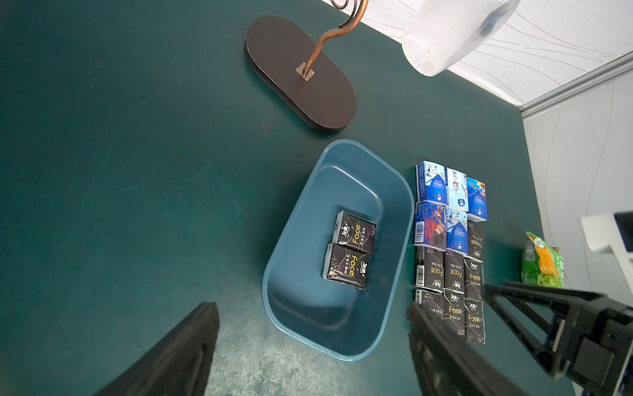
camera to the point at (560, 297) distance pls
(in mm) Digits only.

213

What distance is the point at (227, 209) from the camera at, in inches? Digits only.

11.6

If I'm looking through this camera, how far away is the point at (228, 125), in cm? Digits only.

32.0

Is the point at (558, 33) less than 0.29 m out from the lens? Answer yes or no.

No

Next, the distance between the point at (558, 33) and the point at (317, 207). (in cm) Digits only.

62.2

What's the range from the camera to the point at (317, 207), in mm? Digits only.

344

